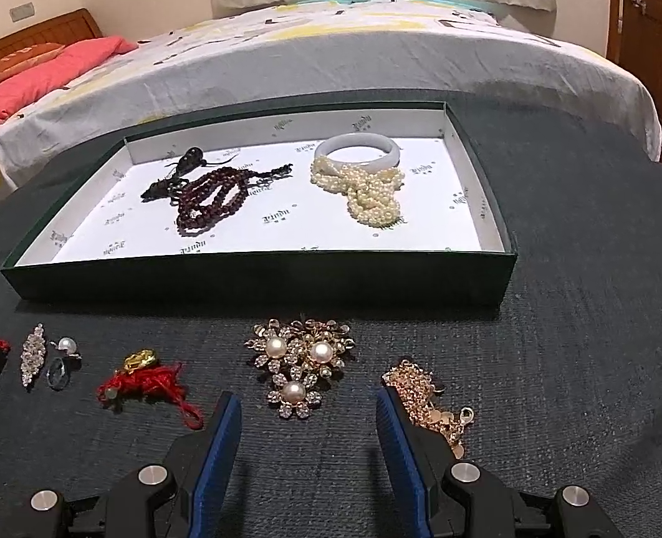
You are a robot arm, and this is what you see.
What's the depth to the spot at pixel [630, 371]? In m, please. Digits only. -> 0.139
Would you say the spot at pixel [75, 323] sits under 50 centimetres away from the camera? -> yes
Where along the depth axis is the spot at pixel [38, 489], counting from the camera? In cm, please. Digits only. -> 11.8
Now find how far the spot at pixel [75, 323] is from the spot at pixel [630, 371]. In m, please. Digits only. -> 0.313
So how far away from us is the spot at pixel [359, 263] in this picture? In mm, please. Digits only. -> 166
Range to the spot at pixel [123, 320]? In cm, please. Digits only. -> 19.6
